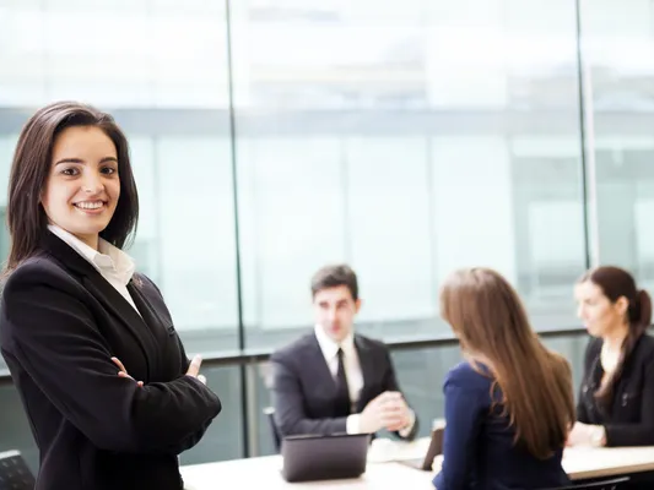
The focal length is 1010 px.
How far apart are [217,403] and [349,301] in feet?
8.10

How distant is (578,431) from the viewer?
14.2 feet

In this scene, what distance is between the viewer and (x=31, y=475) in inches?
146

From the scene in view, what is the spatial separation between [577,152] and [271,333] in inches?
95.5

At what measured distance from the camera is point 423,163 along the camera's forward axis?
20.5 feet

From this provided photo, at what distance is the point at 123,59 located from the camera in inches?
213

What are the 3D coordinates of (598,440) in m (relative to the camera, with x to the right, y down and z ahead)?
(1.15, 0.83, 4.27)

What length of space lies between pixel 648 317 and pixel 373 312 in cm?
185

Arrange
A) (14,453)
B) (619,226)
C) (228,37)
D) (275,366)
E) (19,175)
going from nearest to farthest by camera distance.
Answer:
(19,175), (14,453), (275,366), (228,37), (619,226)

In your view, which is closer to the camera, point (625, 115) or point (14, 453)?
point (14, 453)

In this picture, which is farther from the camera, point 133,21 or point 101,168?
point 133,21

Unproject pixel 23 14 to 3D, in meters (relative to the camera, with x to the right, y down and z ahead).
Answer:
(-1.56, -1.19, 5.18)

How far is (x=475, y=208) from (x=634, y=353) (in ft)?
6.55

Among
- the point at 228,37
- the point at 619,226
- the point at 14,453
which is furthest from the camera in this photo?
the point at 619,226

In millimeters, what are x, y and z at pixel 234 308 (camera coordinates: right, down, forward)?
(-521, 358, 5695)

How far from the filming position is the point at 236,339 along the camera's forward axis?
18.5ft

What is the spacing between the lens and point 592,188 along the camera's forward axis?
666 centimetres

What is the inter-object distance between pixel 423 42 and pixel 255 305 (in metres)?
1.95

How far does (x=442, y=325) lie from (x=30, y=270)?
14.3 feet

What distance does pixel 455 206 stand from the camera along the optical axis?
20.8 ft

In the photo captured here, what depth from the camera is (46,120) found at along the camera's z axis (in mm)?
2183

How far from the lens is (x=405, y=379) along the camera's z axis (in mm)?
6114

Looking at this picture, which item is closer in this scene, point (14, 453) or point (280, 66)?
point (14, 453)
